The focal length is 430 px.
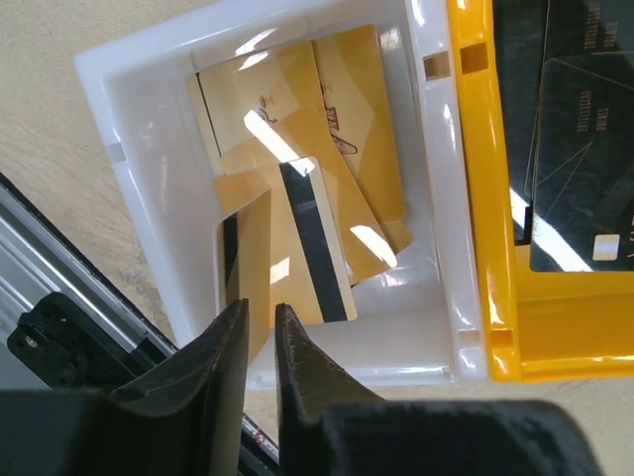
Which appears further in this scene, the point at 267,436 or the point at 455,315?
the point at 267,436

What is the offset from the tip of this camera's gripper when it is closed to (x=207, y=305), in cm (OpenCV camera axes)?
(-2.9, 0.4, 3.7)

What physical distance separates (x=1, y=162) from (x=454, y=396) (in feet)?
1.023

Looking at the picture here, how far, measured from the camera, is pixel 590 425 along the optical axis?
0.827ft

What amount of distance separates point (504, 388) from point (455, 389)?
0.088 ft

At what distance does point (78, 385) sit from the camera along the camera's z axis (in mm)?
293

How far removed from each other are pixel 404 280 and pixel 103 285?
19.5 centimetres

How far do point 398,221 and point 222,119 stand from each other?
96mm

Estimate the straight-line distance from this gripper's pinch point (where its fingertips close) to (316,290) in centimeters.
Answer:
7.4

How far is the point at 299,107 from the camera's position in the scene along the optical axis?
0.190 metres

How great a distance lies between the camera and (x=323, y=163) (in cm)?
19.7

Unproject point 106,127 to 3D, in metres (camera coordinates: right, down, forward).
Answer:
(-0.075, -0.039, 0.146)

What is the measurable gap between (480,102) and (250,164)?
112 mm

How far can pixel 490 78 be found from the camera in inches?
4.74

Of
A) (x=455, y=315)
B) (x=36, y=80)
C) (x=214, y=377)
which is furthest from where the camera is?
(x=36, y=80)

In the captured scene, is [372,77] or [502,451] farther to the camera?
[372,77]

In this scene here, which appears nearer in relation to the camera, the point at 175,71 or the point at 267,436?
the point at 175,71

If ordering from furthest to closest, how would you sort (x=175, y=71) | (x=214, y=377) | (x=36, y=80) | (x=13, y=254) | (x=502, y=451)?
(x=13, y=254) → (x=36, y=80) → (x=175, y=71) → (x=214, y=377) → (x=502, y=451)

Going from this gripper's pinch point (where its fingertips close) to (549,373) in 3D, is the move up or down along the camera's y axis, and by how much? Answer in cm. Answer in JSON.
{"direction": "down", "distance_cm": 3.1}

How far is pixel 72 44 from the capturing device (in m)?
0.215

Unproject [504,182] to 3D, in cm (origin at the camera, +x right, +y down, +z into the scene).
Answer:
(5.5, -1.6, 12.9)

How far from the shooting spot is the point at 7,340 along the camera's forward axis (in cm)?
29.0

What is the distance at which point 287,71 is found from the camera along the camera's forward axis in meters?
0.186

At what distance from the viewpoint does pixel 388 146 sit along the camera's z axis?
192 millimetres

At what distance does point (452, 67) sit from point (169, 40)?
8.7 centimetres

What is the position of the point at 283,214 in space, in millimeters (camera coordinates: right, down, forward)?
(-17, -11, 208)

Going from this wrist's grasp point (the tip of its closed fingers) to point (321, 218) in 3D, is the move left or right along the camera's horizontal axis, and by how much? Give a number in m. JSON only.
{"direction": "right", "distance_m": 0.021}
